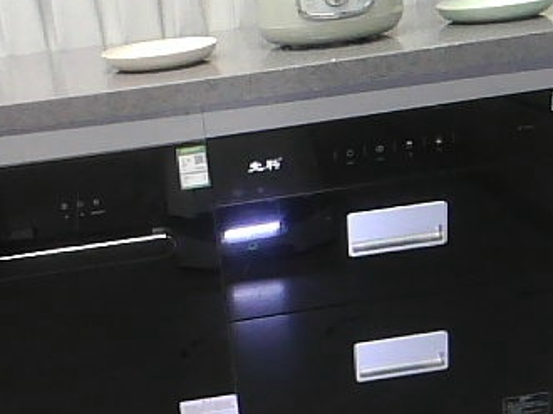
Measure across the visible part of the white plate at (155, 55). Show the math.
Physical span ≈ 17.0 cm
Edge pixels: (106, 61), (213, 48)
Span in the image = sqrt((213 - 106)^2 + (61 - 48)^2) = 108 px
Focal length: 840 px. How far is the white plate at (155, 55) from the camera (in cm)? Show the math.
Depth = focal length * physical span / span in the image = 840 * 17.0 / 108 = 132.2 cm
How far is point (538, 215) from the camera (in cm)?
136.4
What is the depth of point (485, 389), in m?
1.492
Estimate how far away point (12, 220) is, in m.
1.279
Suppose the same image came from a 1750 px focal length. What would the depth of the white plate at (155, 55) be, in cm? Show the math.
Depth = focal length * physical span / span in the image = 1750 * 17.0 / 108 = 275.5 cm
